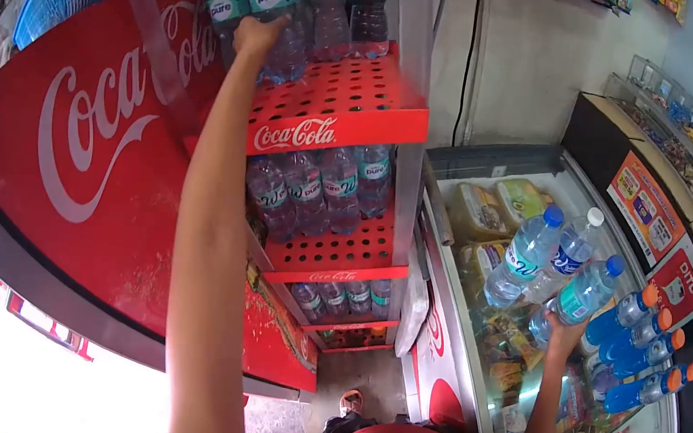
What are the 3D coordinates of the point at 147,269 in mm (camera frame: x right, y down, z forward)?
(-264, 68, 301)

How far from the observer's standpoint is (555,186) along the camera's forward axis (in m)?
0.869

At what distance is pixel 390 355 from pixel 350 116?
3.957 feet

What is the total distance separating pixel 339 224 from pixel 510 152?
2.130 ft

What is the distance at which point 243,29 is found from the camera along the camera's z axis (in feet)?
0.986

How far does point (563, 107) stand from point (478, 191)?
0.459 meters

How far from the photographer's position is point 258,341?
0.625 metres

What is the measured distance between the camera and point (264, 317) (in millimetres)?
685

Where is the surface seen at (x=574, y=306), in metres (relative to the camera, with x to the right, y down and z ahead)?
(0.362, 0.144, 0.323)

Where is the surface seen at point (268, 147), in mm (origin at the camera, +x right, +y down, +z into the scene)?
(-104, -91, 360)

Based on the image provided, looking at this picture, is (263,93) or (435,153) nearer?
(263,93)

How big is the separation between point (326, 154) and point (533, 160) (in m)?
0.780

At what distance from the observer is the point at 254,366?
58.2 cm

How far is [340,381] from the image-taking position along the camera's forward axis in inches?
47.62

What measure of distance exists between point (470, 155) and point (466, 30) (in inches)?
17.84

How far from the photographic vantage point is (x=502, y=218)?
78.7cm

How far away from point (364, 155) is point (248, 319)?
0.454 m

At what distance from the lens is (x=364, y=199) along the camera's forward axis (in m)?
0.715

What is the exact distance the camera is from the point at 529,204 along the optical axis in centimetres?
80.9
